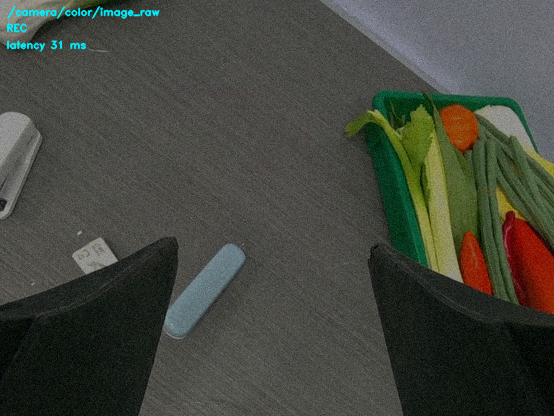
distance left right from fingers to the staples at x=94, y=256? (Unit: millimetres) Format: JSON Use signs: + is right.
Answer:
{"right_mm": -180}
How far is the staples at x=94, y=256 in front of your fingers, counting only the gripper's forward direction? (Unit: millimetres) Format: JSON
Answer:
{"result_mm": 95}
